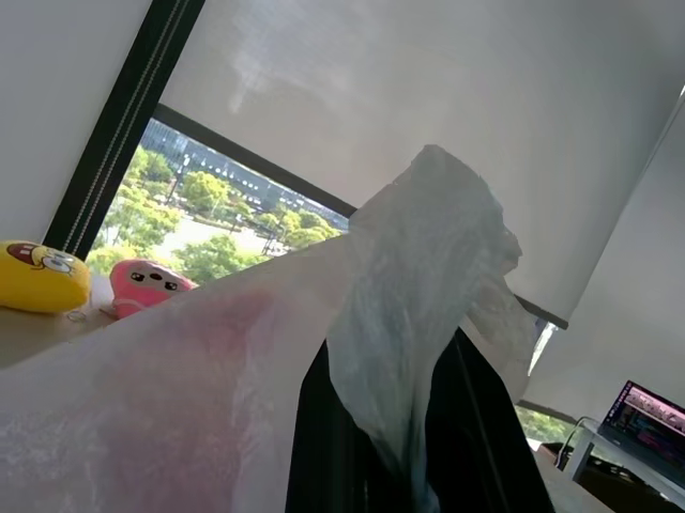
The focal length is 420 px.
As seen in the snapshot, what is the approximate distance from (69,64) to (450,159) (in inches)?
25.04

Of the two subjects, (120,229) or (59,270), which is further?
(120,229)

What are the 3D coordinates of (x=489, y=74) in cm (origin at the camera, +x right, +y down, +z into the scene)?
(32.7, -41.2, 94.6)

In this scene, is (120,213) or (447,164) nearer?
(447,164)

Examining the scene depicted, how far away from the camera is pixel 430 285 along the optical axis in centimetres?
7.3

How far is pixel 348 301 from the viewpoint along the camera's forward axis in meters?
0.069

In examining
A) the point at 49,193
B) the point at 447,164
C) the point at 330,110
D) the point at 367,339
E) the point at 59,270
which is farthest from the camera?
the point at 330,110

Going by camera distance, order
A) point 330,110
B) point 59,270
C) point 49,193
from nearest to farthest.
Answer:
point 59,270, point 49,193, point 330,110

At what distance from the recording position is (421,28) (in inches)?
33.11

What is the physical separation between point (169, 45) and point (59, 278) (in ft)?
1.370

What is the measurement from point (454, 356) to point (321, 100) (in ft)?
2.657

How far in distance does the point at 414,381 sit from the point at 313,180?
0.813 meters

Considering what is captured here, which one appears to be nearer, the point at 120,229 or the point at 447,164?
the point at 447,164

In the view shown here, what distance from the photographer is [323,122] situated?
82.7 cm

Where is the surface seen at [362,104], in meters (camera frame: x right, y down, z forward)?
(0.035, -0.307, 0.846)

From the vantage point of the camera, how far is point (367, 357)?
0.207 ft

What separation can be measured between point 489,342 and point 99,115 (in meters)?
0.685

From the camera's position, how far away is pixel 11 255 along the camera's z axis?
1.213ft

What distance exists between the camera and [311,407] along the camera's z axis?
0.063 metres

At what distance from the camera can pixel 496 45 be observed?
0.930 metres

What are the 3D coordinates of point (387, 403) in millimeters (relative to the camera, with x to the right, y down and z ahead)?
(6, 21, 60)

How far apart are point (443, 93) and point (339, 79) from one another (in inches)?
9.73

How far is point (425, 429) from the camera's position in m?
0.064
